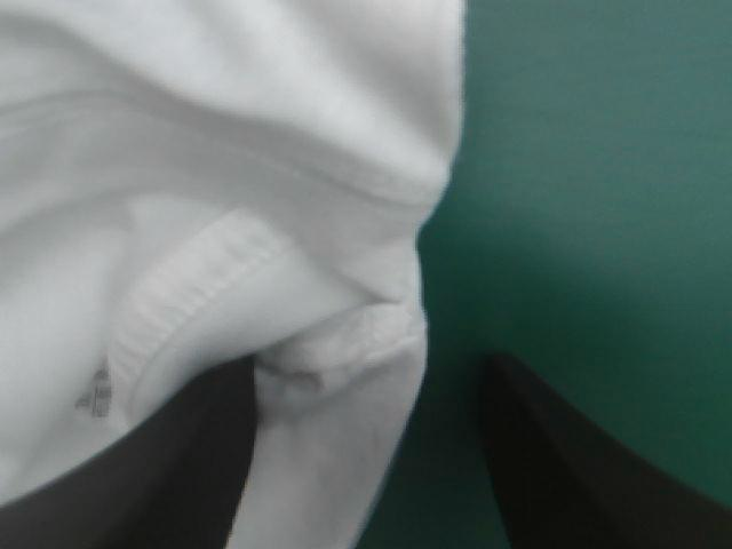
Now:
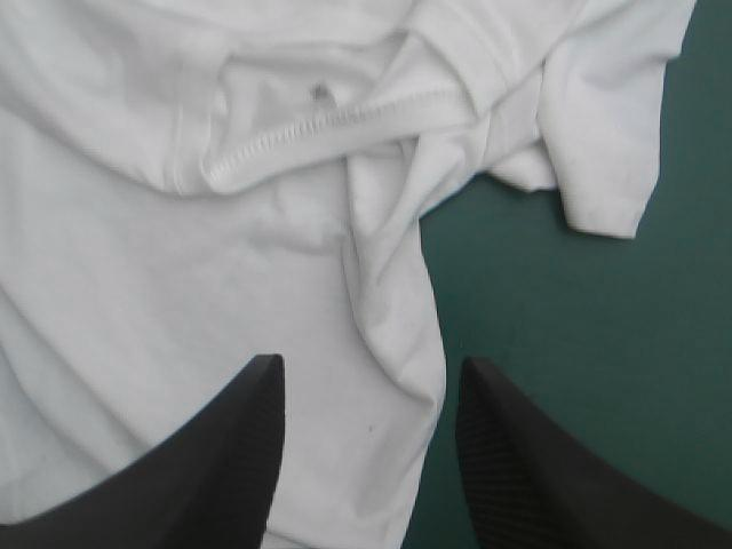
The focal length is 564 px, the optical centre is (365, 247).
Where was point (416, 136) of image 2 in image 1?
out of view
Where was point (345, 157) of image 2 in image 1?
out of view
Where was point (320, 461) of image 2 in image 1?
out of view
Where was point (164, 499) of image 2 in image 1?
on the gripper
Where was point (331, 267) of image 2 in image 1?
out of view
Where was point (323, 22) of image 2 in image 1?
out of view
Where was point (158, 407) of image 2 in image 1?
out of view
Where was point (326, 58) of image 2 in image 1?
out of view
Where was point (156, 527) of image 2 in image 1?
on the gripper
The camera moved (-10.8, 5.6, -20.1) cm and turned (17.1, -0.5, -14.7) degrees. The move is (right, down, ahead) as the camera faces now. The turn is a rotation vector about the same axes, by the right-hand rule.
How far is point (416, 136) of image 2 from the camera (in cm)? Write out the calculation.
Same point in image 1: out of view, so can't triangulate
Depth by eye ≈ 30.5 cm
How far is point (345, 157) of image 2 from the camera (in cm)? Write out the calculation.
Same point in image 1: out of view, so can't triangulate
Depth by eye ≈ 31.7 cm
